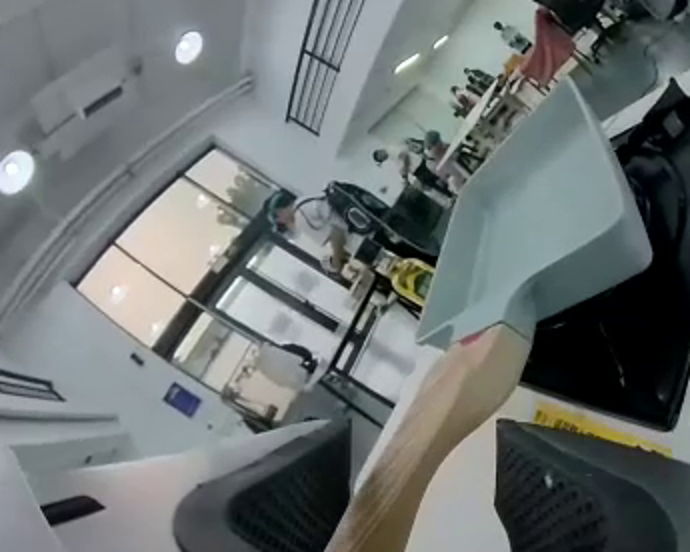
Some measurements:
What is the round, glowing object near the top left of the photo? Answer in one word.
Light

Is the black cooktop at x=663, y=307 nearer the camera than point x=169, y=123, or is it the reverse?
The closer one is the black cooktop at x=663, y=307.

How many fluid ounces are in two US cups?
Two US cups hold 16 fluid ounces.

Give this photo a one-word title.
Workspace

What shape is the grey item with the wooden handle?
It is roughly rectangular, with raised sides and rounded corners.

How far is the black cooktop at x=663, y=307 to point x=679, y=251?
Around 0.03 m.

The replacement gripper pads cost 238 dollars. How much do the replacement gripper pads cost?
238 dollars

